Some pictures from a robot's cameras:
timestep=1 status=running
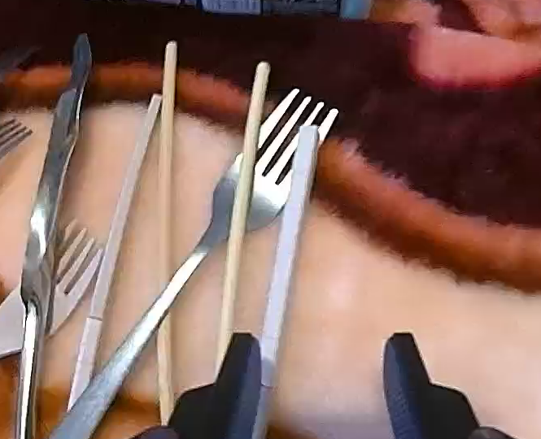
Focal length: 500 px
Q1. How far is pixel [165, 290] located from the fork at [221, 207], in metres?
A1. 0.035 meters

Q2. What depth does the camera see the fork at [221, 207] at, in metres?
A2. 0.173 meters

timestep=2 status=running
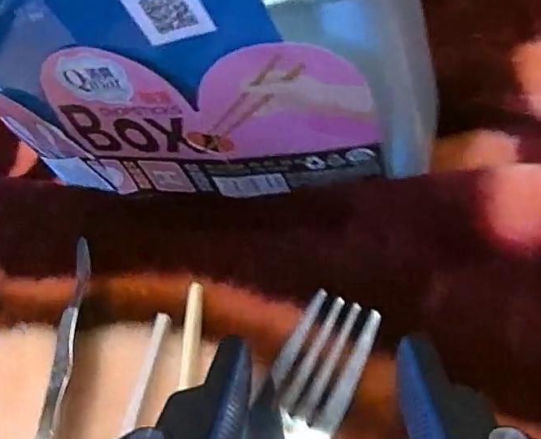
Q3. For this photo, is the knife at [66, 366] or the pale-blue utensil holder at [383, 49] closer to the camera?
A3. The pale-blue utensil holder

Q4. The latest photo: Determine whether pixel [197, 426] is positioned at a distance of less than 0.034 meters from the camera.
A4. No

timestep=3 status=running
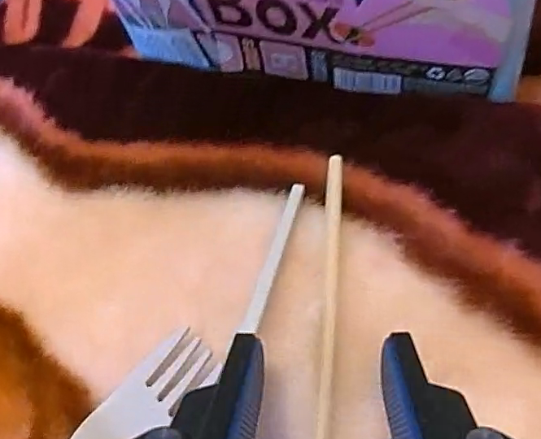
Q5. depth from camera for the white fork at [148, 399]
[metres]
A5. 0.140 meters

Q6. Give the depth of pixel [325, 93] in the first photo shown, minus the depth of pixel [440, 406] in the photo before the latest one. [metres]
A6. 0.100 meters

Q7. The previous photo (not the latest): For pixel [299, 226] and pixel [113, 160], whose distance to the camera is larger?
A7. Pixel [113, 160]

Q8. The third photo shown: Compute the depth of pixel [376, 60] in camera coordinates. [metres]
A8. 0.172 meters

